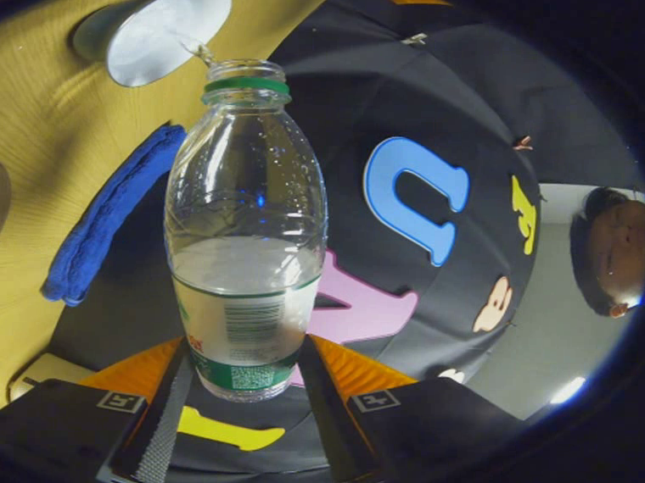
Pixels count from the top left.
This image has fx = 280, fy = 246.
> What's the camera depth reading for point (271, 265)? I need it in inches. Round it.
4 inches
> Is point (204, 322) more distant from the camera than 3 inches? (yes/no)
yes
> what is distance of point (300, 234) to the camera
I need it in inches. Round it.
4 inches
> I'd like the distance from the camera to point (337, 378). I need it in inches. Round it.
4 inches
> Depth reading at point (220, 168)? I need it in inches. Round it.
3 inches
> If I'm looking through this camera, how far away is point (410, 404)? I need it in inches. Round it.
3 inches
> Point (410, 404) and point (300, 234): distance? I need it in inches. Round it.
3 inches
